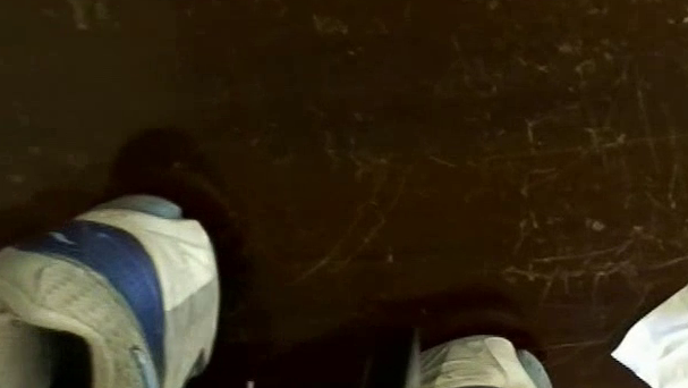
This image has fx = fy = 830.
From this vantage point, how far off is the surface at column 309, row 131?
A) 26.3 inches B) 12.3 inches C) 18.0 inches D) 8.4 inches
C
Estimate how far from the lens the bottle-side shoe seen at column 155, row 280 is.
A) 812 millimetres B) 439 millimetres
B
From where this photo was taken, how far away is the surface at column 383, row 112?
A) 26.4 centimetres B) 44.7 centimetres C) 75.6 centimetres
B
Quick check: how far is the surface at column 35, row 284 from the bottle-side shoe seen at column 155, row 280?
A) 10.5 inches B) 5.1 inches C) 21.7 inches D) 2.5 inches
D
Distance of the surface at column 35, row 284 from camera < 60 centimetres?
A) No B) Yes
B
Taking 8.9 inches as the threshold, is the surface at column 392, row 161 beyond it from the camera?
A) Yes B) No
A
